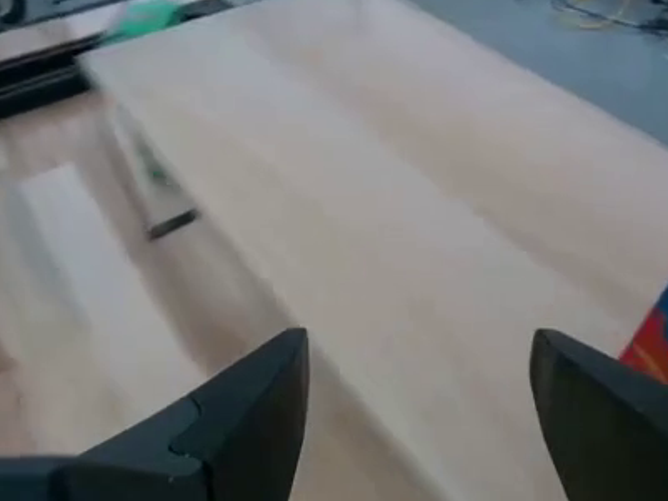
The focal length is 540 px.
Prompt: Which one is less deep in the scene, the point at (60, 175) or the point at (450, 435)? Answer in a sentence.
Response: Of the point at (450, 435) and the point at (60, 175), the one nearer the lens is the point at (450, 435).

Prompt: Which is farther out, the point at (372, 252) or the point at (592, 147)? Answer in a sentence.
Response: Of the point at (372, 252) and the point at (592, 147), the more remote from the camera is the point at (592, 147).

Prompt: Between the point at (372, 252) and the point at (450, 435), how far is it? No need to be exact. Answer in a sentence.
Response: The actual distance between the point at (450, 435) and the point at (372, 252) is close to 78mm.

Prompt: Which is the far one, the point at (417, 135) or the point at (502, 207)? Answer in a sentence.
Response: Out of the point at (417, 135) and the point at (502, 207), the one further from the camera is the point at (417, 135).

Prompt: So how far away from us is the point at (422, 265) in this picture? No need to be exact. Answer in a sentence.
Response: The distance between the lens and the point at (422, 265) is 204mm.

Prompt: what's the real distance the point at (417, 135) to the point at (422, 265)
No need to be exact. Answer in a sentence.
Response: The point at (417, 135) and the point at (422, 265) are 84mm apart.

